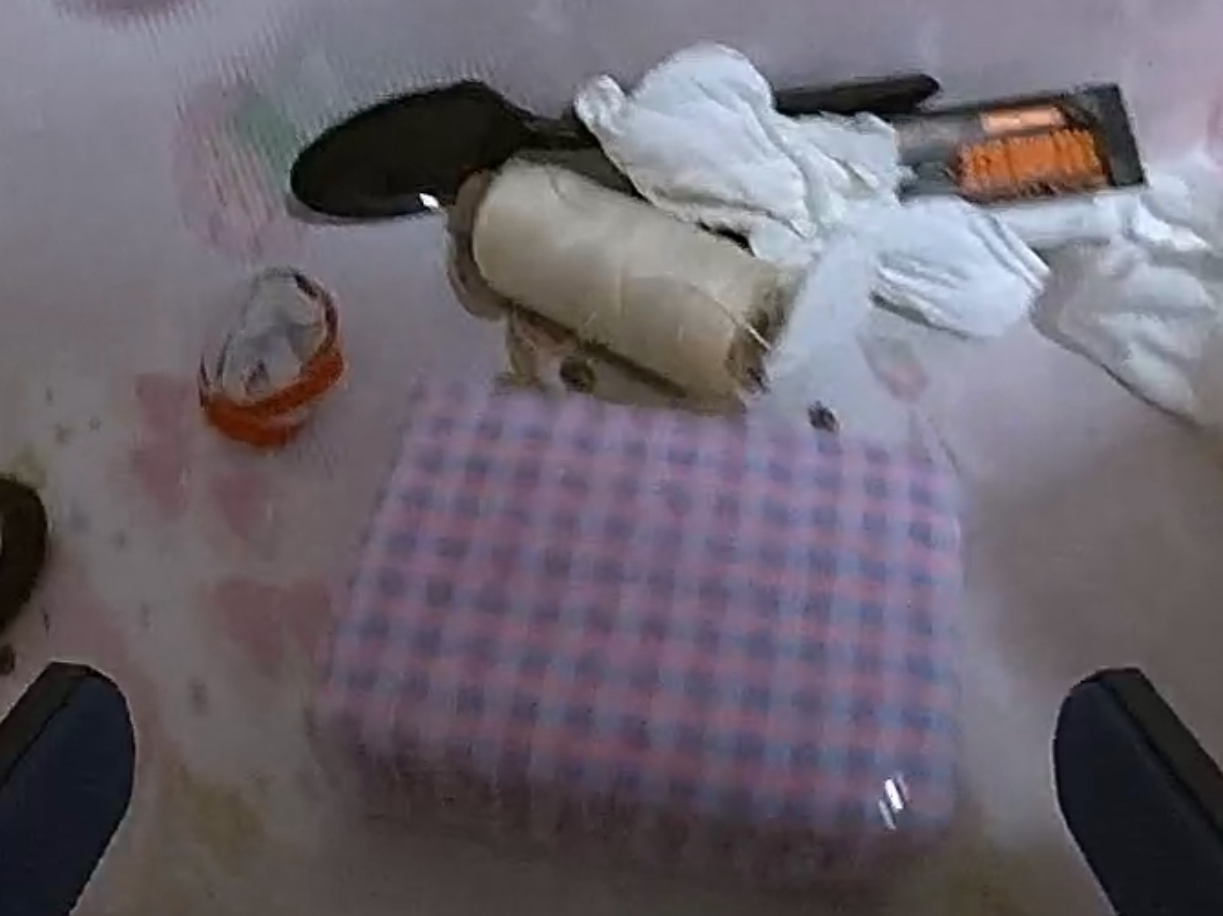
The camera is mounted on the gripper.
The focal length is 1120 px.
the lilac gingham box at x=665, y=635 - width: 0.070 meters.
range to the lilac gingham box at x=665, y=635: 0.121 meters.
